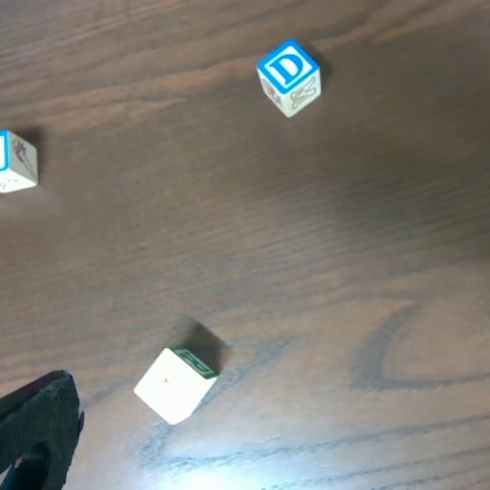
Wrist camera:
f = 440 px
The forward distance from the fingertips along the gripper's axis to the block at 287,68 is 8.9 inches.
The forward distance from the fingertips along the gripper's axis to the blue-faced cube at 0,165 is 8.1 inches.
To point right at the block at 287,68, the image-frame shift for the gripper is up.
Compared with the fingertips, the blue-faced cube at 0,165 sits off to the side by 7.3 inches to the left.
